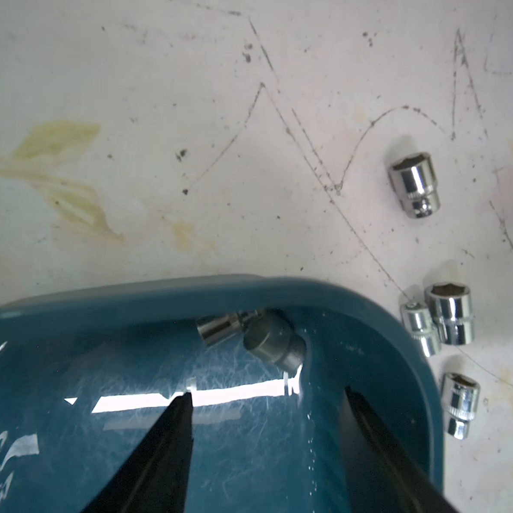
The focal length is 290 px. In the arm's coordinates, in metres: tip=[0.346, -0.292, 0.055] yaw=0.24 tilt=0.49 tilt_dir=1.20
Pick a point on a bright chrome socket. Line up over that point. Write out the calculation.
Bright chrome socket: at (222, 329)
Spot straight below the gripper: (243, 360)
Gap right in the picture ~ -0.010 m
Gap up in the picture ~ 0.017 m
Picture right, in the arm's axes = (cos(yaw), sin(yaw)) = (cos(0.24), sin(0.24)) = (0.971, 0.238)
Picture up, in the arm's axes = (-sin(yaw), cos(yaw)) = (-0.238, 0.971)
Move = gap right * picture right + gap up * picture up = -0.010 * (0.971, 0.238) + 0.017 * (-0.238, 0.971) = (-0.014, 0.014) m
Goal = tip + move = (0.346, -0.292) + (-0.014, 0.014) = (0.332, -0.278) m
Length of the move = sqrt((-0.014)**2 + 0.014**2) = 0.01980 m
Lined up before moving (within 0.02 m)? 0.01980 < 0.02, so yes
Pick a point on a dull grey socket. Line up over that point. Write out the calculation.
Dull grey socket: at (274, 343)
Spot straight below the gripper: (243, 360)
Gap right in the picture ~ 0.008 m
Gap up in the picture ~ 0.013 m
Picture right, in the arm's axes = (cos(yaw), sin(yaw)) = (cos(0.24), sin(0.24)) = (0.971, 0.238)
Picture up, in the arm's axes = (-sin(yaw), cos(yaw)) = (-0.238, 0.971)
Move = gap right * picture right + gap up * picture up = 0.008 * (0.971, 0.238) + 0.013 * (-0.238, 0.971) = (0.005, 0.015) m
Goal = tip + move = (0.346, -0.292) + (0.005, 0.015) = (0.351, -0.277) m
Length of the move = sqrt(0.005**2 + 0.015**2) = 0.016 m
Lined up before moving (within 0.02 m)? 0.016 < 0.02, so yes
